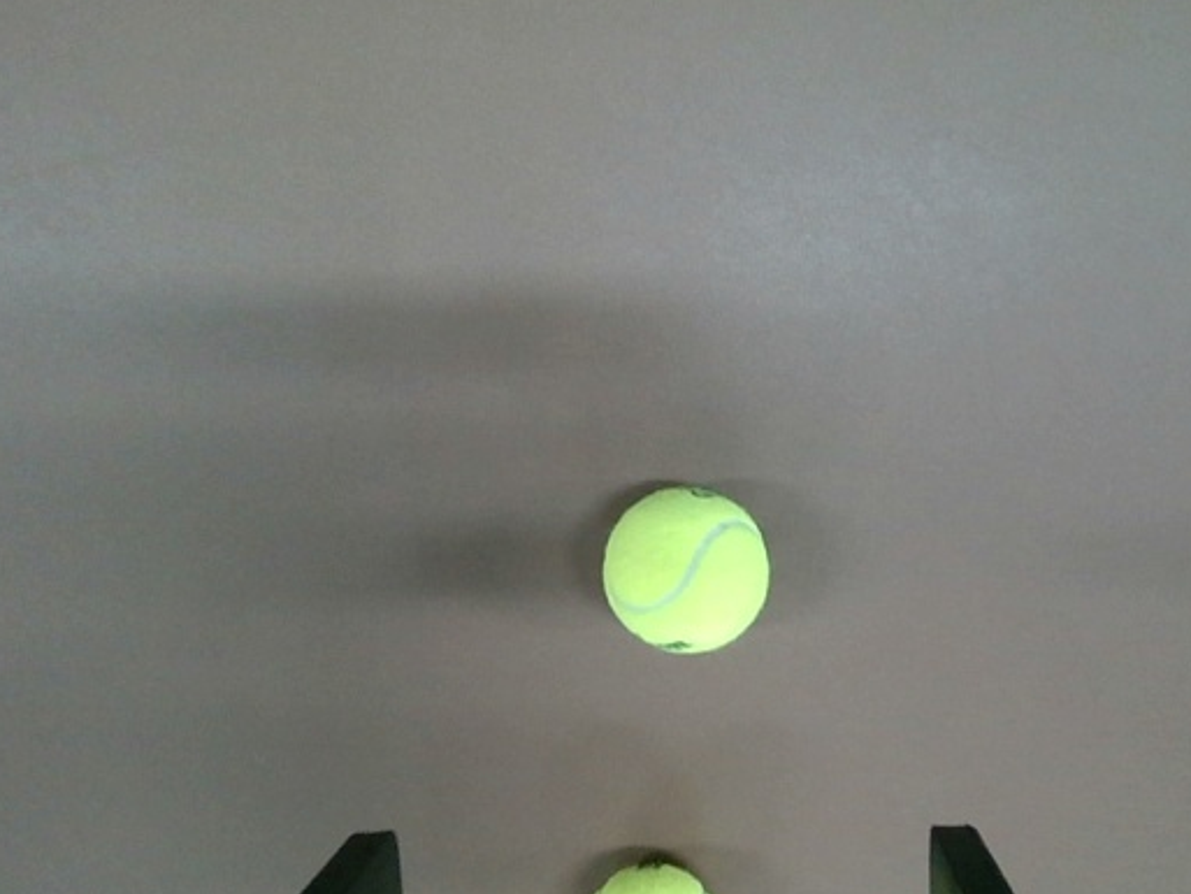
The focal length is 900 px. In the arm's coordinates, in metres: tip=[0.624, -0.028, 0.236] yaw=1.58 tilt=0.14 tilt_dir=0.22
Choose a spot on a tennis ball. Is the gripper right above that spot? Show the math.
Tennis ball: at (686, 572)
Going straight down, the gripper lands at: (678, 545)
Offset right in the picture ≈ 0.003 m
Offset up in the picture ≈ -0.010 m
Picture right, in the arm's axes = (cos(yaw), sin(yaw)) = (cos(1.58), sin(1.58)) = (-0.009, 1.000)
Picture up, in the arm's axes = (-sin(yaw), cos(yaw)) = (-1.000, -0.009)
Move = offset right × picture right + offset up × picture up = 0.003 × (-0.009, 1.000) + (-0.010) × (-1.000, -0.009) = (0.010, 0.003) m
New position = tip + move = (0.624, -0.028) + (0.010, 0.003) = (0.634, -0.025) m
Length of the move = √(0.010² + 0.003²) = 0.010 m
Lined up (within 0.02 m)? 0.010 < 0.02, so yes
